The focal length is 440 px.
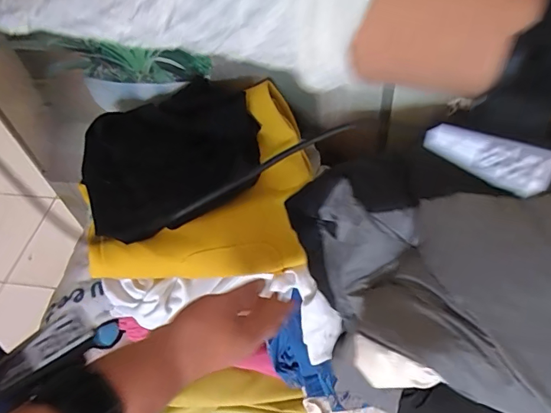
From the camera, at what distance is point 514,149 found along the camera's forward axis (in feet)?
0.767

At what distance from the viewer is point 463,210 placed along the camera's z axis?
15.62 inches

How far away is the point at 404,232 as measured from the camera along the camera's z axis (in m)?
0.432

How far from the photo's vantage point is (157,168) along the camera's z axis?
1.824 feet

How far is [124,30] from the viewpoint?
0.736ft

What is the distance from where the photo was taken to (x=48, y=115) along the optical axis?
68.2 cm

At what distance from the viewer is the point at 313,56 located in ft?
0.749

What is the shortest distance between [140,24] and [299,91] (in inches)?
14.46

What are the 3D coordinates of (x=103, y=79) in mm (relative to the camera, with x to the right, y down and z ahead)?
(-237, -176, 613)

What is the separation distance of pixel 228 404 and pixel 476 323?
0.345 m

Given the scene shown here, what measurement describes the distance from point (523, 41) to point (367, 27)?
71mm

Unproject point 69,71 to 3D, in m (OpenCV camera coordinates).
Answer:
(-0.285, -0.188, 0.615)

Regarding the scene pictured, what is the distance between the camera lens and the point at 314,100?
0.573m

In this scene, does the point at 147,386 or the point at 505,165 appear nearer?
the point at 505,165

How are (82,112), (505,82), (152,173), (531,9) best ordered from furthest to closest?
(82,112)
(152,173)
(505,82)
(531,9)

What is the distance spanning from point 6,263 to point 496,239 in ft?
5.323

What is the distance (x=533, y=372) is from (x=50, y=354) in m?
0.335

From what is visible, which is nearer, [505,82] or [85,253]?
[505,82]

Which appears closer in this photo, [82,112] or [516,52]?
[516,52]

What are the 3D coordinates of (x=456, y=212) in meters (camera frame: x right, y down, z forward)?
(0.164, 0.006, 0.400)

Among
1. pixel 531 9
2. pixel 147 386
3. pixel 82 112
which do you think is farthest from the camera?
pixel 82 112

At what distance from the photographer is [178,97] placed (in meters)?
0.594

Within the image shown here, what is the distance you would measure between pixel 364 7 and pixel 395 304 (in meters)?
0.264
